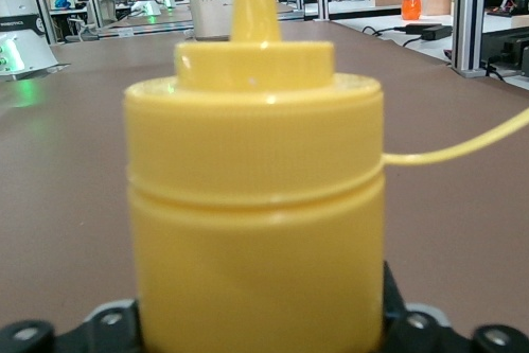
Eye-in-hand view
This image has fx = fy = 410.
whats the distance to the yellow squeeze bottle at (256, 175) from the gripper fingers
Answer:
9.6 cm, roughly.
